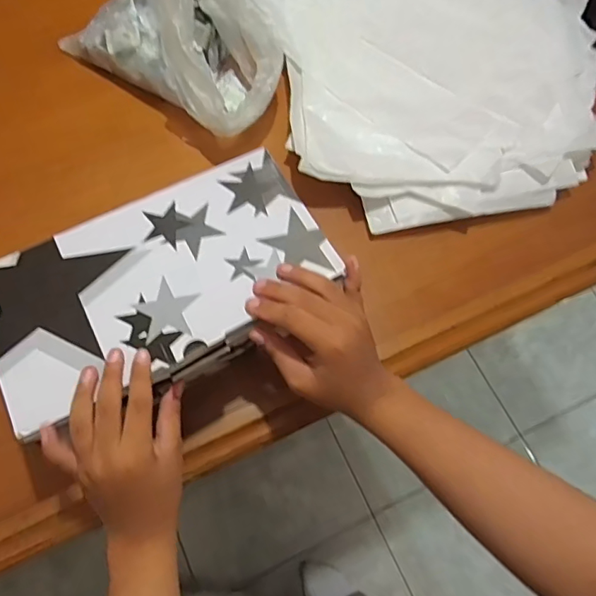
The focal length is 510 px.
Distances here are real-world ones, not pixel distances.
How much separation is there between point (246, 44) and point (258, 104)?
0.289 feet

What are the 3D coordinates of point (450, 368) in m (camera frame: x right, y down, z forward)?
(0.367, 0.167, 1.311)

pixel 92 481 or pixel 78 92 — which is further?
pixel 78 92

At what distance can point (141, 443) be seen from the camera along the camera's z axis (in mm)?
369

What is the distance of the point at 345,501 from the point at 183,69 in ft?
3.26

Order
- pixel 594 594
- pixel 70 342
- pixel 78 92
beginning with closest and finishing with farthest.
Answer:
pixel 594 594
pixel 70 342
pixel 78 92

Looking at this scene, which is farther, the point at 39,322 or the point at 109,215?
the point at 109,215

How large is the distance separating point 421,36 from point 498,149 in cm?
18.8

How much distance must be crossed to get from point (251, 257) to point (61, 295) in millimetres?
158

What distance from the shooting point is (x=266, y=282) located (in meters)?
0.41

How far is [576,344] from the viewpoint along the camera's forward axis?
1357 millimetres

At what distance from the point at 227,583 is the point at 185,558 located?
0.336 feet

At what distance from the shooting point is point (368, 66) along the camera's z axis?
2.004 ft

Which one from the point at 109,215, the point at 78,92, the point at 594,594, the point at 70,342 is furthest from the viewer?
the point at 78,92

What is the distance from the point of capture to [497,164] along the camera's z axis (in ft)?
1.81

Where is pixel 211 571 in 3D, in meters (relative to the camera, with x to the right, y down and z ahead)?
(-0.187, 0.573, 1.124)

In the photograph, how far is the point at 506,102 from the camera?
598 mm

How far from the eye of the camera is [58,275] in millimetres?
408

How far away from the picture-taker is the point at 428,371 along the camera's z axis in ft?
4.20

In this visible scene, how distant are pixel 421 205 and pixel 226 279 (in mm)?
250

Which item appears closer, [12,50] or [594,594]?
[594,594]

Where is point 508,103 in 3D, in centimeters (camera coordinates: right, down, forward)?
(24.1, -22.6, 59.8)

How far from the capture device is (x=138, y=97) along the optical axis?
0.59m
